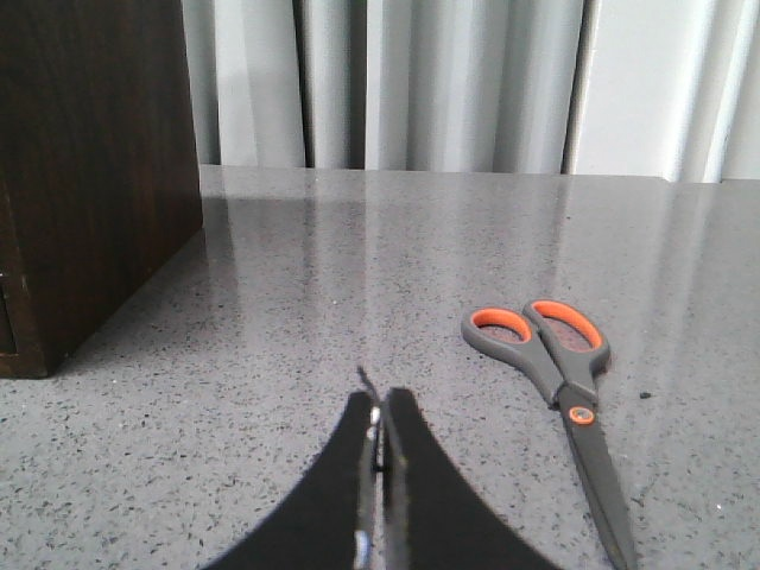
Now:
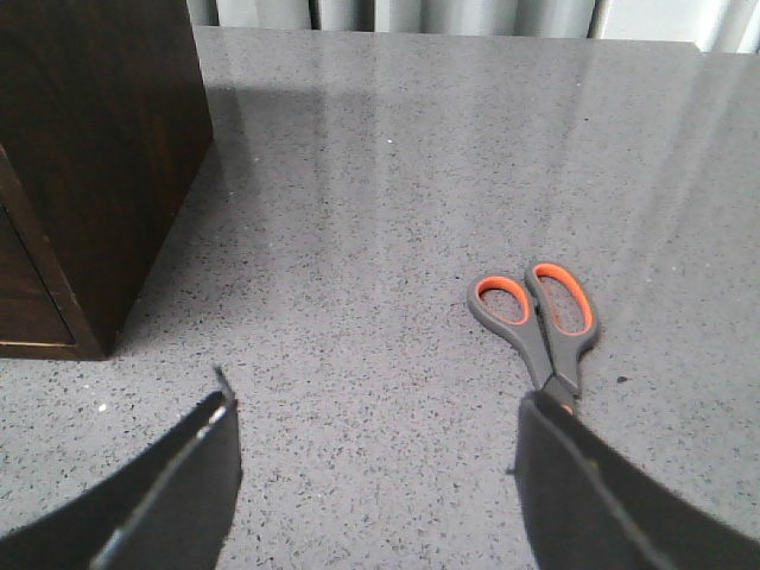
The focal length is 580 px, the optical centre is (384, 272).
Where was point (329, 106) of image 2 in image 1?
[319, 208]
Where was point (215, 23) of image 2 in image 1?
[217, 162]
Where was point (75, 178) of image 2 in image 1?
[52, 160]
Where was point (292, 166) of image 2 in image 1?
[279, 244]
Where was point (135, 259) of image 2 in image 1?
[102, 287]
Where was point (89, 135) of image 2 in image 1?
[75, 132]
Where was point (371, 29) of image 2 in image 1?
[361, 167]
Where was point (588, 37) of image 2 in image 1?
[562, 173]
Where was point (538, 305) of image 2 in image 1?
[540, 331]
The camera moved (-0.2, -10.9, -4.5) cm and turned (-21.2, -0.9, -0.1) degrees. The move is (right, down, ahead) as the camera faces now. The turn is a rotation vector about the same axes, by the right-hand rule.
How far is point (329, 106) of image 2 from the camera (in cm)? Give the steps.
Match in image 1: (319, 208)
Lens distortion: small
Corrected for the turn = (319, 208) rotated by (21.2, 0.9, 0.1) degrees = (321, -30)
Disparity in y = -30 - 106 = -136 px
Pixels from centre = -30 - 272 = -302 px
Depth = (focal length · move down - pixels from centre · move ahead) / disparity = (580 · (-10.9) - (-302) · (-4.5)) / (-136) = (-6322 - 1359) / (-136) = -7681 / (-136) = 56.5 cm
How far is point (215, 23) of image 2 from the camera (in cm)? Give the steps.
Match in image 1: (217, 162)
Lens distortion: small
Corrected for the turn = (217, 162) rotated by (21.2, 0.9, 0.1) degrees = (202, -89)
Disparity in y = -89 - 23 = -112 px
Pixels from centre = -89 - 272 = -361 px
Depth = (focal length · move down - pixels from centre · move ahead) / disparity = (580 · (-10.9) - (-361) · (-4.5)) / (-112) = (-6322 - 1624.5) / (-112) = -7946.5 / (-112) = 71.0 cm
